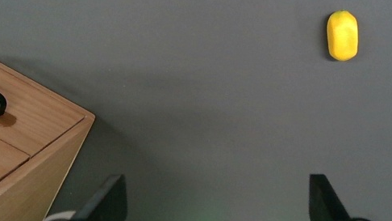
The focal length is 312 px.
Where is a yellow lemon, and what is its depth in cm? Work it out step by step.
Pixel: (341, 35)
Edge pixels: (342, 10), (342, 61)
Span in the image = 61 - 10 = 51 px
True span: about 8.1 cm
Depth = focal length * true span / span in the image = 312 * 8.1 / 51 = 49.6 cm
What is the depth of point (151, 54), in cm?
55.5
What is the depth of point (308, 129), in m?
0.58
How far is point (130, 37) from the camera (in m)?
0.55
